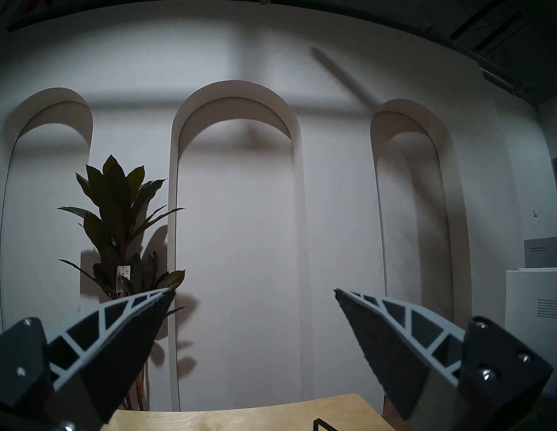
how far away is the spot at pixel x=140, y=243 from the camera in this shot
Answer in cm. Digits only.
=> 120.5
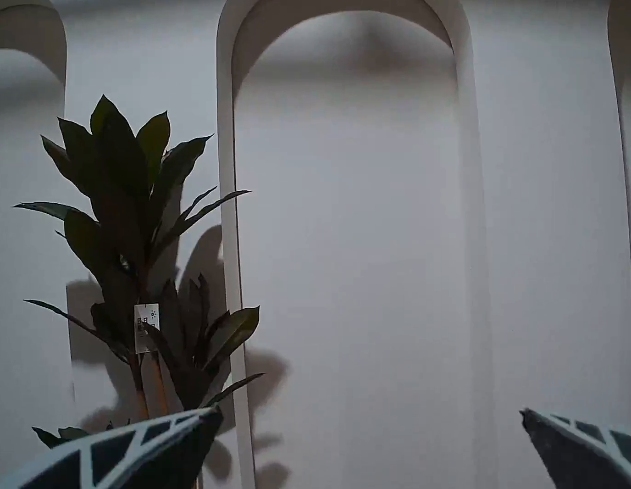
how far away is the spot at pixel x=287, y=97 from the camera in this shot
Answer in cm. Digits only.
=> 158.2
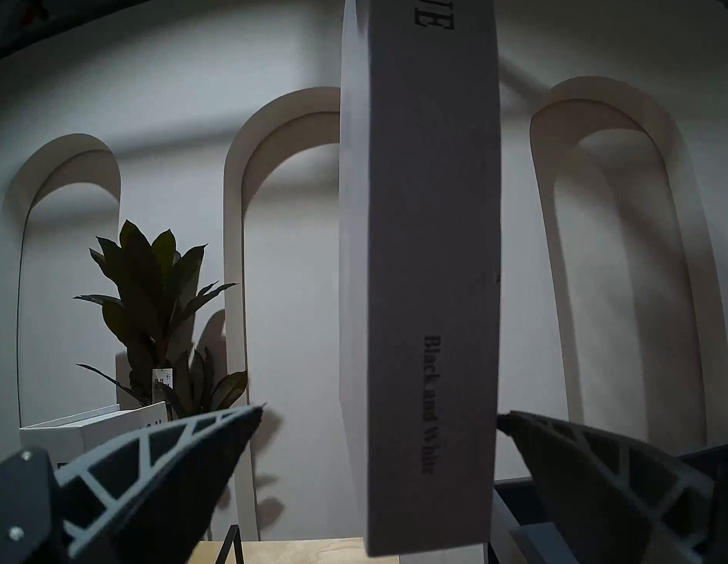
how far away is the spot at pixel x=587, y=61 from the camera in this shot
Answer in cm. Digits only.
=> 158.5
